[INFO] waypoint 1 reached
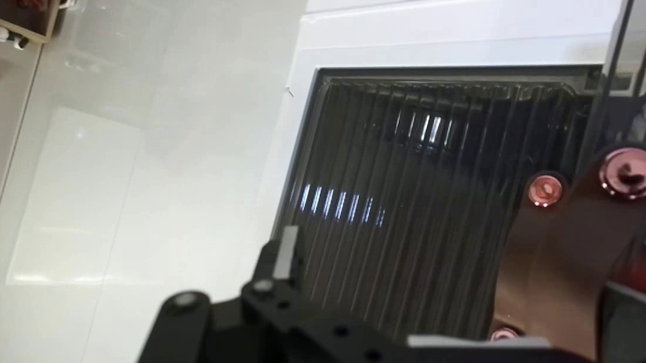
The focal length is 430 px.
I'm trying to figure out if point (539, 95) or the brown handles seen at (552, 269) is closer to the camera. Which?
the brown handles seen at (552, 269)
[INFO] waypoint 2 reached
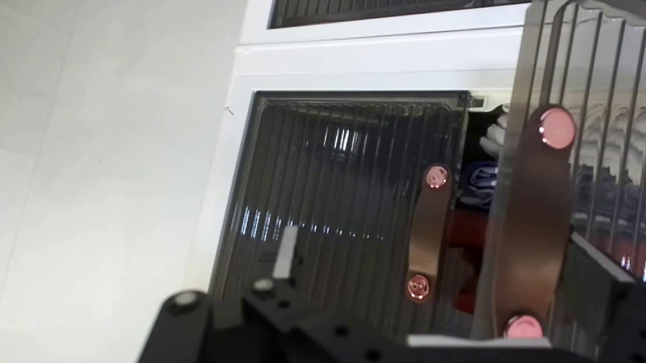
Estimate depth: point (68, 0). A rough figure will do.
about 119 cm
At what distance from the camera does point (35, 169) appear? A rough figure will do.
about 110 cm
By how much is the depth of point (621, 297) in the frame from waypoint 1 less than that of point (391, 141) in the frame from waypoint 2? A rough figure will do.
20 cm
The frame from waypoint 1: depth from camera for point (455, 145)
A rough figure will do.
about 24 cm
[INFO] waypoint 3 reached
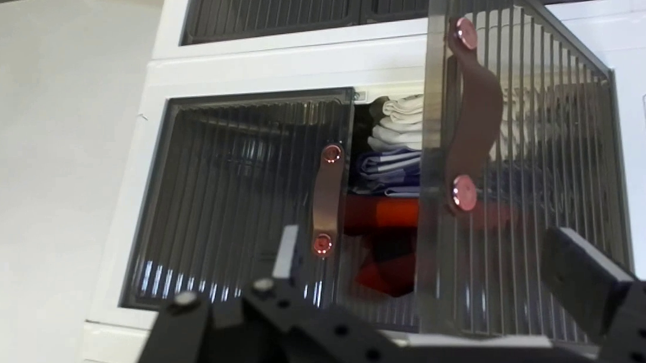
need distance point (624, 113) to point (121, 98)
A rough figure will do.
about 81 cm
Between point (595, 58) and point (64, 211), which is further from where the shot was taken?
point (64, 211)
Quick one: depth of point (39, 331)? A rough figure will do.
about 74 cm
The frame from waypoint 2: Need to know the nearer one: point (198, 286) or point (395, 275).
point (395, 275)
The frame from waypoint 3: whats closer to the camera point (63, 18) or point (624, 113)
point (624, 113)
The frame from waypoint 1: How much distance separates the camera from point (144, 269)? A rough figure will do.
about 103 cm
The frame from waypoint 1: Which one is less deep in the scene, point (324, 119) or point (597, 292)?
point (597, 292)
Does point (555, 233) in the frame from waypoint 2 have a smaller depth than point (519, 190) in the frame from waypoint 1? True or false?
true
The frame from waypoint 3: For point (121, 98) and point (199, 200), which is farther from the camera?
point (121, 98)
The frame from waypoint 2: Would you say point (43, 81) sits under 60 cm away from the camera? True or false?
false
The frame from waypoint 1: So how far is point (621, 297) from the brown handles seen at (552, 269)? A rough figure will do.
about 4 cm
